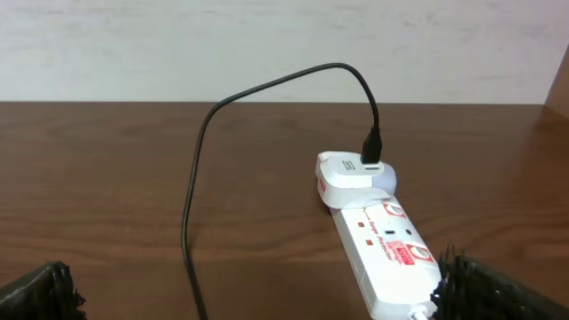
Operator: What's the distance between the charger at (187, 207) and the spot at (77, 210) in meters?
Robot: approximately 0.112m
Operator: Say how far the spot at (37, 114) is from the spot at (140, 129). Use meters.
Robot: approximately 0.175m
Operator: Give the 3D distance separating the spot at (348, 96) and the spot at (108, 306). Use meters.
Robot: approximately 0.485m
Operator: Let me know how far beyond the spot at (108, 306) the charger at (187, 207) sits along the viewing direction. Use meters.
Robot: approximately 0.096m
Operator: Distance of the spot at (348, 96) from the lens in meters?
Robot: approximately 0.632m
Operator: Say which is more distant from the camera: the spot at (484, 0) or the spot at (77, 210).
Robot: the spot at (484, 0)
